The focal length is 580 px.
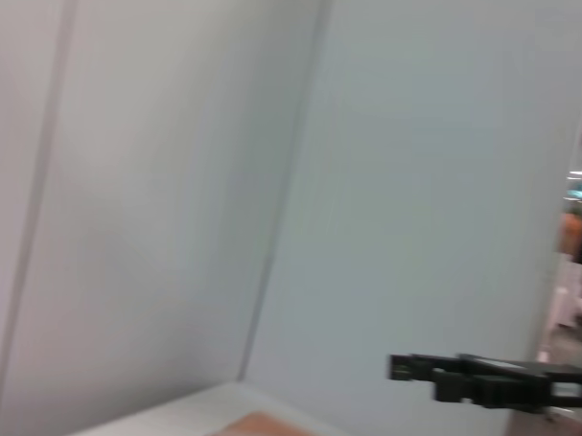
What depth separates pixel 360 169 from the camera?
34.54 inches

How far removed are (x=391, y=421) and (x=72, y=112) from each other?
0.599 meters

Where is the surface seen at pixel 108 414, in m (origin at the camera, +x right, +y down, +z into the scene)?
(-0.243, 0.262, 0.780)

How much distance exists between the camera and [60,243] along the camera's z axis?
2.159 feet

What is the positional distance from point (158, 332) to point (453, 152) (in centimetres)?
47.6

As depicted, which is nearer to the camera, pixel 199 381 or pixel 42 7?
pixel 42 7

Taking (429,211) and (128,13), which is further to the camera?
(429,211)

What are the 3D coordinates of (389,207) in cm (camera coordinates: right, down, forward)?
(14.4, -1.5, 85.4)

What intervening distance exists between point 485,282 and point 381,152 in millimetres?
234

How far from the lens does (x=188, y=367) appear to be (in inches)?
34.43

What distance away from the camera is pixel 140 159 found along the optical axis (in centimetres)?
71.2

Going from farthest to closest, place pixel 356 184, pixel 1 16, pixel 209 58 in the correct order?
pixel 356 184
pixel 209 58
pixel 1 16

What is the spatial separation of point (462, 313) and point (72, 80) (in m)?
0.569

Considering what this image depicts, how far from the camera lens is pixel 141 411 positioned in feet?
2.703

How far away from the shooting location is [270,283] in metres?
0.958

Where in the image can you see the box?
(260, 434)

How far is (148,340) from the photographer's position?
79.9 cm

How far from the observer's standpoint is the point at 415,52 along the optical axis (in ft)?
2.743
